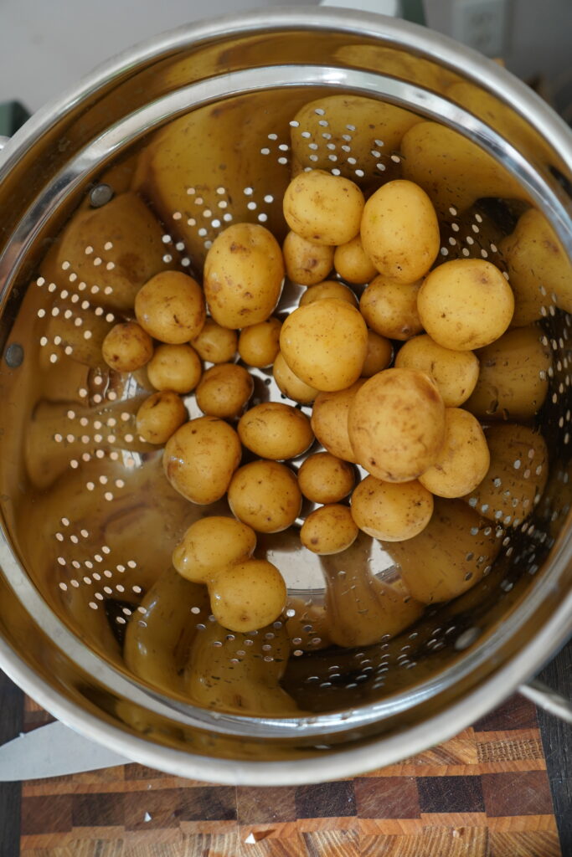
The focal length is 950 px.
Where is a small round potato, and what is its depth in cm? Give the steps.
Pixel: (397, 424)
Edge pixels: (390, 480), (404, 369)
Span in pixels = √((404 − 390)² + (480 − 369)²) = 112 px
True span ≈ 4.7 cm
Distance = focal length × true span ÷ span in pixels = 950 × 4.7 ÷ 112 = 39.9 cm
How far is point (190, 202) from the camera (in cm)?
47.2
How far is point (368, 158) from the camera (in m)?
0.446
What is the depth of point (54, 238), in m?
0.440
